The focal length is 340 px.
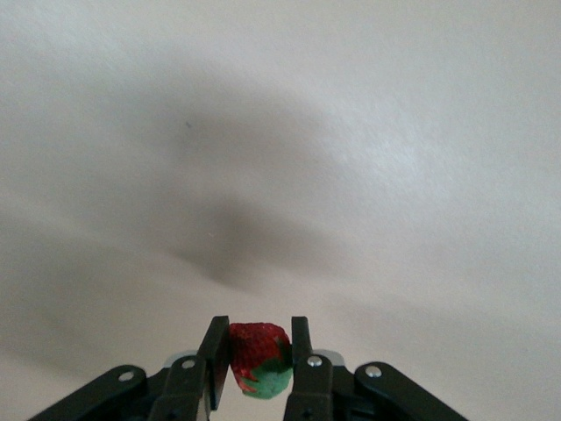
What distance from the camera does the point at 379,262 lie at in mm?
244

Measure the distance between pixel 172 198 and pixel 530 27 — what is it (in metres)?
0.26

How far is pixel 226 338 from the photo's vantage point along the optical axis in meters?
0.15

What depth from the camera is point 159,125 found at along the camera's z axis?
23.0 cm

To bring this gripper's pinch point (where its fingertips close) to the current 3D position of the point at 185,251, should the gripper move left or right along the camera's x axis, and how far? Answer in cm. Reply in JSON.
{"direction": "left", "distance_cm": 6.1}

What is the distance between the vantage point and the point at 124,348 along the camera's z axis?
0.893 ft

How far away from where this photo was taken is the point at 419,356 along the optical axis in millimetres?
260

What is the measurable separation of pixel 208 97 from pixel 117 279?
0.15 meters

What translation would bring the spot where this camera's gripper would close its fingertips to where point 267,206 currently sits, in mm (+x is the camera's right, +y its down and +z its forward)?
(0, -63, 75)

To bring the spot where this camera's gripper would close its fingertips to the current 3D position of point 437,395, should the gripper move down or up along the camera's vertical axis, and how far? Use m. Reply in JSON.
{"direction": "down", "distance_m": 0.086}

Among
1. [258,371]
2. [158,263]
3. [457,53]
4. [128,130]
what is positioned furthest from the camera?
[158,263]

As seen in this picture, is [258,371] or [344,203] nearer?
[258,371]

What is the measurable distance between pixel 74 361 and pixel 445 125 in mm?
337

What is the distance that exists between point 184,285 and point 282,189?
10.5cm

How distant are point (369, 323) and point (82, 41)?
0.918 feet

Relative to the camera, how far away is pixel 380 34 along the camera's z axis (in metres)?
0.21

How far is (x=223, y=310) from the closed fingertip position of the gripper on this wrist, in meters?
0.10

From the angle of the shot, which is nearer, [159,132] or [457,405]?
[159,132]

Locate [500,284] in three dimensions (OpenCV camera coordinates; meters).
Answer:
(0.157, 0.052, 0.243)

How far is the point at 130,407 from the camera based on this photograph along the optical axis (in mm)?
103

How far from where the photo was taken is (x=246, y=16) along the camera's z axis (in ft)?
0.70

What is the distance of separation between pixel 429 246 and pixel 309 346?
5.73 inches

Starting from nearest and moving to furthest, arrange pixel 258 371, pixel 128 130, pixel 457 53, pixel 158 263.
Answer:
pixel 258 371 < pixel 457 53 < pixel 128 130 < pixel 158 263

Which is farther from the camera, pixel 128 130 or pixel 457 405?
pixel 457 405

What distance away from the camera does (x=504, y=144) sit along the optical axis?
0.22m

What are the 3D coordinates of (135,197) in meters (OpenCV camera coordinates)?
(-0.106, -0.010, 0.243)

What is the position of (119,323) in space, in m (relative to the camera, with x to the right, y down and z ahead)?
(-0.129, 0.088, 0.267)
